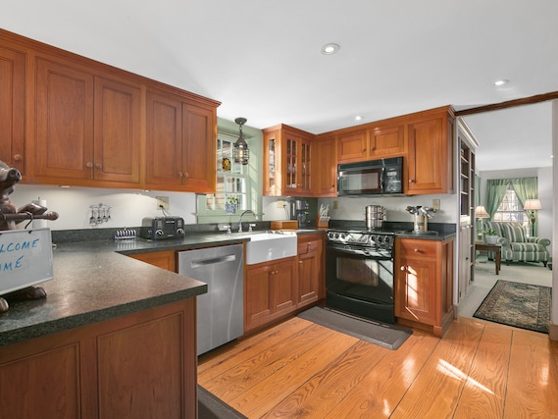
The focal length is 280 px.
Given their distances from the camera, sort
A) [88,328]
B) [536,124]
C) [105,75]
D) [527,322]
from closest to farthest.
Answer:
[88,328]
[105,75]
[527,322]
[536,124]

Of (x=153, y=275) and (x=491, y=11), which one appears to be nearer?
(x=153, y=275)

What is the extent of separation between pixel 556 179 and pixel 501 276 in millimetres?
3165

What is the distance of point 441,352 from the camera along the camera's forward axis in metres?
2.47

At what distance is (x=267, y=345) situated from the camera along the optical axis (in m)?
2.53

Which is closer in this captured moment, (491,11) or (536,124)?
(491,11)

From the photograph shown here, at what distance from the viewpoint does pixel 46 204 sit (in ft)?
6.60

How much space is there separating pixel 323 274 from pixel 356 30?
2.65m

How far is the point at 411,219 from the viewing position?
11.6 ft

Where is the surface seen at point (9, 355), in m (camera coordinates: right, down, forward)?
(-0.65, 0.35, 0.67)

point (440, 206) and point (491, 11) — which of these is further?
point (440, 206)

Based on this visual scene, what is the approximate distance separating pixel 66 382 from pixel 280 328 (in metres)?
2.34

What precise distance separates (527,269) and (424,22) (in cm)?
611

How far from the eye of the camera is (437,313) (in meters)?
2.77

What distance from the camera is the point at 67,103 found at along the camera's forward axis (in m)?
1.89

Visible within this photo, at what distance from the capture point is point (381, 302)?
3.03 metres

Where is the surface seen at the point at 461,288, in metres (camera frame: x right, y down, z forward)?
(2.23, 0.96, 3.52)

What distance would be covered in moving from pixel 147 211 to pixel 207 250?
78 cm

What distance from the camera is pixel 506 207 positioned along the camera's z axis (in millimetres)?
7647

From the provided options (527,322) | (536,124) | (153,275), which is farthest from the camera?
(536,124)

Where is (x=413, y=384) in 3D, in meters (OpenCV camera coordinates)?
(0.94, 1.23, 2.02)

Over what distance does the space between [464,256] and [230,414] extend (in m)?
3.32

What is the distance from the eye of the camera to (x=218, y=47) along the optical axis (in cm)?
184
